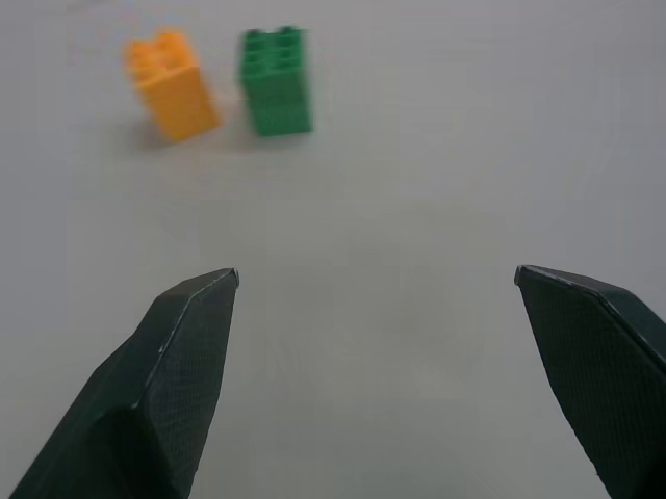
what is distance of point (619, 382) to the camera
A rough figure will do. Looks like 7 centimetres.
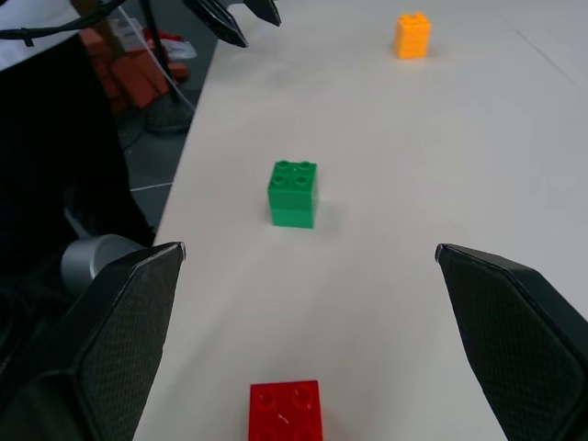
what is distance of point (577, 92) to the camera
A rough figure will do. Looks like 35 centimetres.
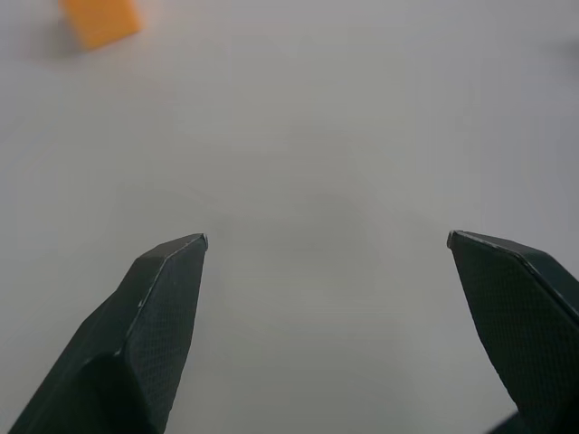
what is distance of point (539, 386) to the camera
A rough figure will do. Looks like 6 centimetres.
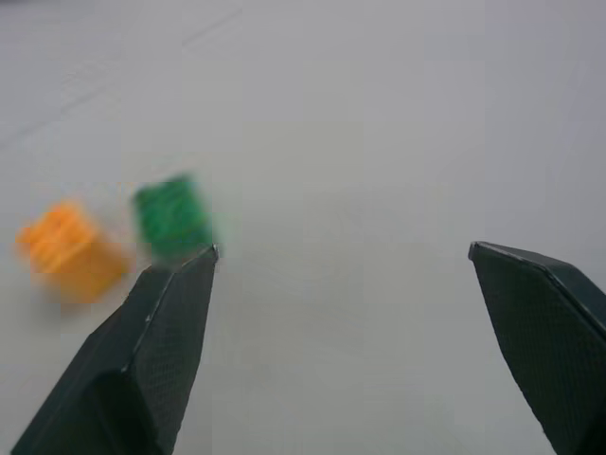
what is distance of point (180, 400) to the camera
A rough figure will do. Looks like 7 centimetres.
